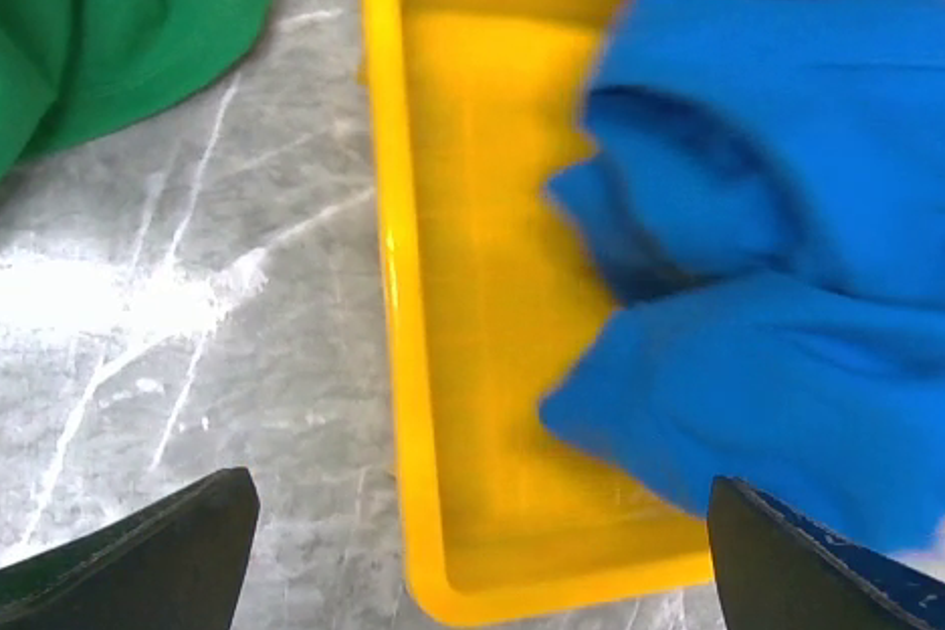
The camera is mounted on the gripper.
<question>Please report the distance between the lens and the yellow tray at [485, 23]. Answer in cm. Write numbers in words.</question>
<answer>thirty-three centimetres</answer>
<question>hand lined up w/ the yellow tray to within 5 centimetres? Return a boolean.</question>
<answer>true</answer>
